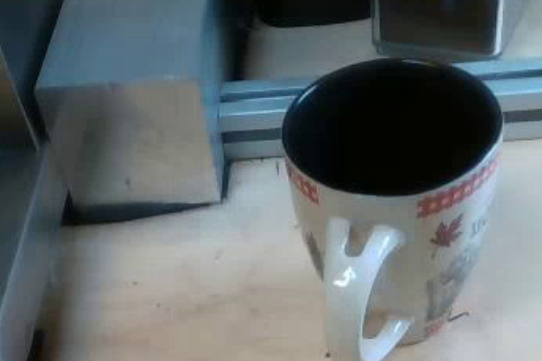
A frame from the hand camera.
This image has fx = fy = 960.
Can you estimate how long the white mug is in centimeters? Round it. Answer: 12 cm.
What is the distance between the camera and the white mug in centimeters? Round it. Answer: 34 cm.
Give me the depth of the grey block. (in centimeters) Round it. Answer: 46 cm.
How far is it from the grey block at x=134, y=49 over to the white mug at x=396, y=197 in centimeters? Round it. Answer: 18 cm.
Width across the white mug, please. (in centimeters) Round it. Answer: 7 cm.
